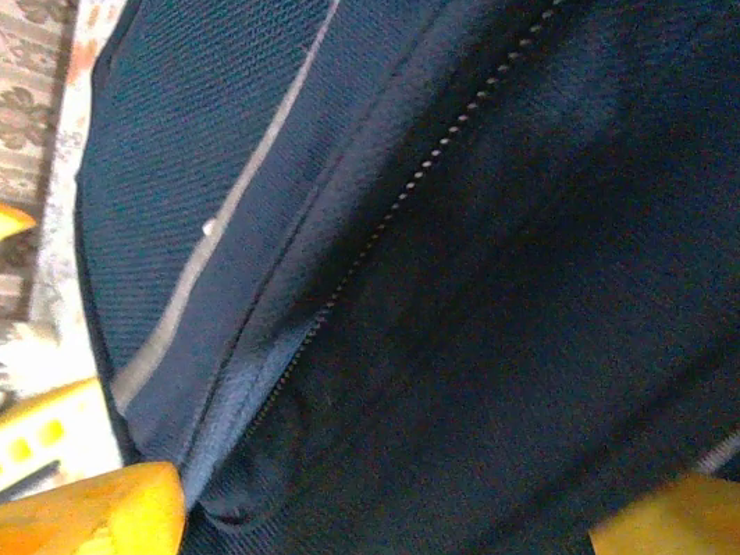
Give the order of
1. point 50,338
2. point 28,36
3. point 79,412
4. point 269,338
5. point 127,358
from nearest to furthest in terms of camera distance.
point 269,338 → point 127,358 → point 79,412 → point 50,338 → point 28,36

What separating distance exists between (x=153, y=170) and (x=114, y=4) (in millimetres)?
452

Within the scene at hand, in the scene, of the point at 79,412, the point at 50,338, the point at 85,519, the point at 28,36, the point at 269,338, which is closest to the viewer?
the point at 85,519

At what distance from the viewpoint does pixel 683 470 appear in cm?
7.5

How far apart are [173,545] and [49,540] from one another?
24mm

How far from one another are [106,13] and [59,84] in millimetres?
158

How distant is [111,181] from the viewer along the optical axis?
6.47 inches

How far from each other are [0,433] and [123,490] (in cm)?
16.9

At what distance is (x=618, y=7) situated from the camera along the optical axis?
8.8 cm

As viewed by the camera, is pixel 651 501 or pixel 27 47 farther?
pixel 27 47

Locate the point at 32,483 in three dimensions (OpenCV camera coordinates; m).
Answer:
(-0.133, 0.081, 0.213)

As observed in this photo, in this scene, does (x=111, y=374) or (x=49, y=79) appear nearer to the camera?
(x=111, y=374)

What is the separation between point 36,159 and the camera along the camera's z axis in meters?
0.619

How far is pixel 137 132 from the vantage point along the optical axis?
157 millimetres

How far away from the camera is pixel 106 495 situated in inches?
3.05

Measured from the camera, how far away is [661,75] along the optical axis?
0.085m

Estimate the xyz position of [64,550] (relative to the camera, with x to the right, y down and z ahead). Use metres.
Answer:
(-0.037, 0.033, 0.065)

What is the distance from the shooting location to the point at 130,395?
14.5 cm

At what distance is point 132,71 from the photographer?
0.160m

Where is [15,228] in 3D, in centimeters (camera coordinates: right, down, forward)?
(-13.8, -1.9, 21.0)

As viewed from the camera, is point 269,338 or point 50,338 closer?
point 269,338
